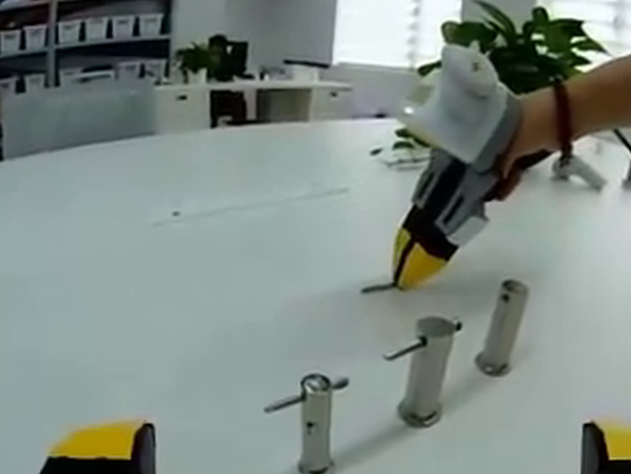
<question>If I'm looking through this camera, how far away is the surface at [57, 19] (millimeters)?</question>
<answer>3798</answer>
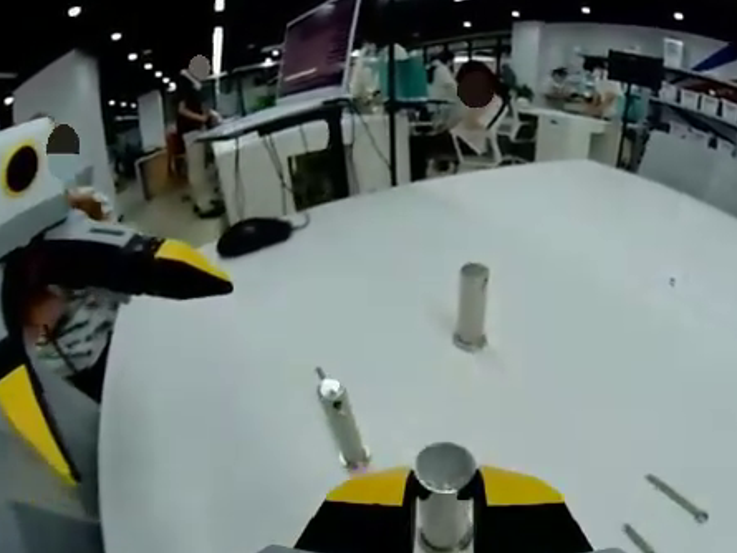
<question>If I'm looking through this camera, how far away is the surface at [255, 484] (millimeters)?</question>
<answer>175</answer>
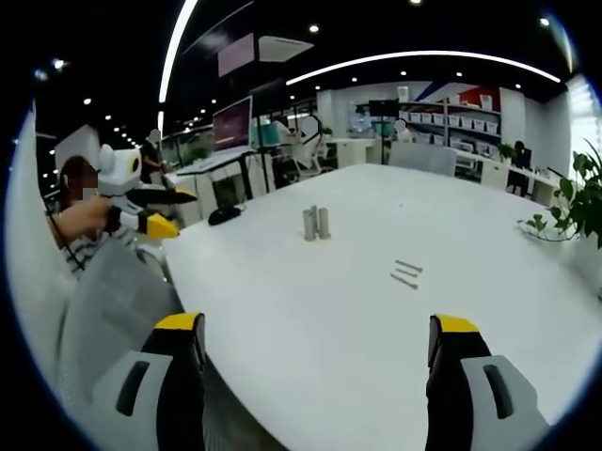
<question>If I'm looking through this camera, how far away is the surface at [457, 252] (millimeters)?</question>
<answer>325</answer>
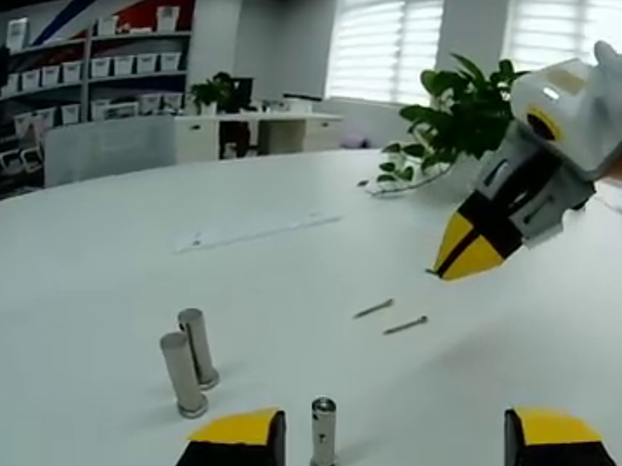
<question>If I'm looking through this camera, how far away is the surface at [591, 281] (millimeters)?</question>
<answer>447</answer>
